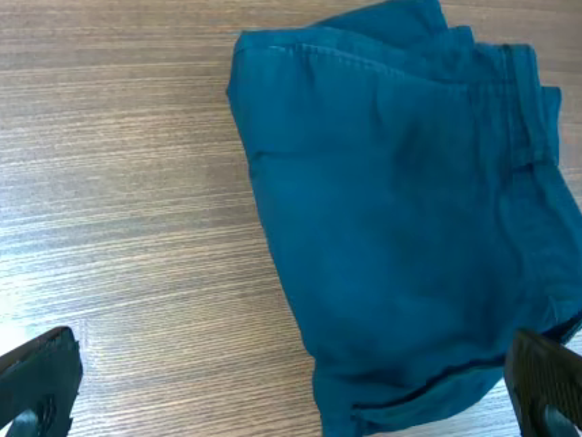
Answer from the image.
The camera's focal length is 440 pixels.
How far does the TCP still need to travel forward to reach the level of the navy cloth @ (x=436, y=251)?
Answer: 19.1 centimeters
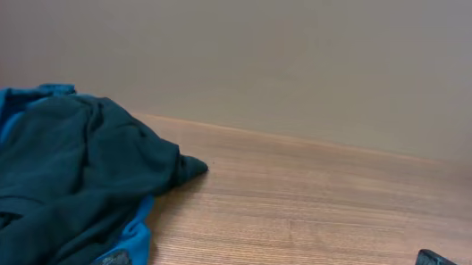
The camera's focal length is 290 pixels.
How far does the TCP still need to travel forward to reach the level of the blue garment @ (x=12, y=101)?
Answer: 25.2 centimeters
